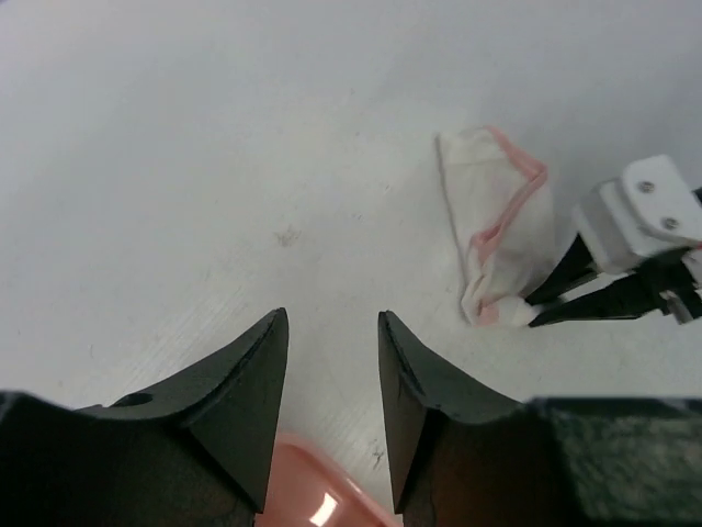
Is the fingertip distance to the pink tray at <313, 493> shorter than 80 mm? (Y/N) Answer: N
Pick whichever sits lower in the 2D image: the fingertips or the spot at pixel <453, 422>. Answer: the spot at pixel <453, 422>
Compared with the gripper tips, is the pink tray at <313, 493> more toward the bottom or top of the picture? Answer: bottom
